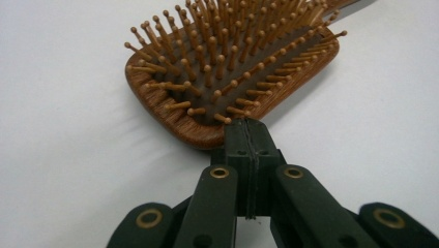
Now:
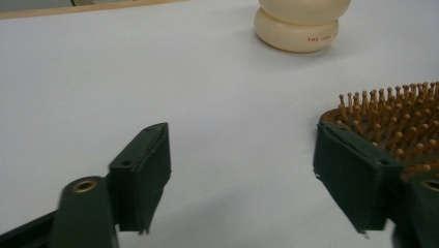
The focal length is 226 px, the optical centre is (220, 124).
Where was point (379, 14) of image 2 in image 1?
out of view
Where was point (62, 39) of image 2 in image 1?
out of view
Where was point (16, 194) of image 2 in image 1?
out of view
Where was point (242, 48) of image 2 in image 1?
out of view
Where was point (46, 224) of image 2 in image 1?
on the gripper
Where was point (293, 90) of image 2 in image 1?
out of view
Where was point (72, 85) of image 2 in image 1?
out of view
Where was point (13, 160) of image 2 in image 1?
out of view
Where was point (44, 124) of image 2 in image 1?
out of view
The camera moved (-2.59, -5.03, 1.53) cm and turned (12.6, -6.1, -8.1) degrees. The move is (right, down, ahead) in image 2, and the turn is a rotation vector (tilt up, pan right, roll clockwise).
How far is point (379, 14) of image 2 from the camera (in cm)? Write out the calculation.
In image 1: out of view, so can't triangulate
Estimated depth ≈ 36.7 cm
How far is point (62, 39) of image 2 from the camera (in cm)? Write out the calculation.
In image 1: out of view, so can't triangulate
Estimated depth ≈ 27.1 cm
